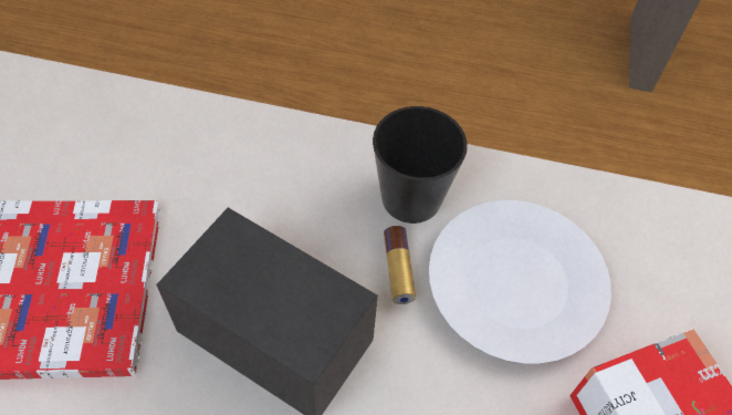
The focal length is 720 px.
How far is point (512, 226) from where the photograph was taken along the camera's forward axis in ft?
2.233

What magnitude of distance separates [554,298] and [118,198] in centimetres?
41.6

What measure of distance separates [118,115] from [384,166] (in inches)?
11.98

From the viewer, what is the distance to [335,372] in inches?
21.70

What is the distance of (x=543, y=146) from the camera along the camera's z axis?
1.814 metres

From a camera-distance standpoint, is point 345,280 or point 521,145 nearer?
point 345,280

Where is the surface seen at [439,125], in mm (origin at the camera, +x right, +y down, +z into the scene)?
(68, -75, 661)

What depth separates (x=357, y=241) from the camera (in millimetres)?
676

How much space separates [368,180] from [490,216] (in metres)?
0.125

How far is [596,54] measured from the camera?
6.573 ft

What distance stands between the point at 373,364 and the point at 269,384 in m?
0.090

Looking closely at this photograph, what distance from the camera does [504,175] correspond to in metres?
0.725

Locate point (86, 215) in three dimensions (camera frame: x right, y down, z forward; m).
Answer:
(-0.252, 0.007, 0.664)

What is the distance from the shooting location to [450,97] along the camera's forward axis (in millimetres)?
1893

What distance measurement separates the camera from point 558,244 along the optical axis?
67.1cm

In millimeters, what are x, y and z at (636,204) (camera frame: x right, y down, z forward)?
(269, -3, 711)

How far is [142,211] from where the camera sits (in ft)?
2.193

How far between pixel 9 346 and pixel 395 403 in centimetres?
31.4

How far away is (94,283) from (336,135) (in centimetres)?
27.2
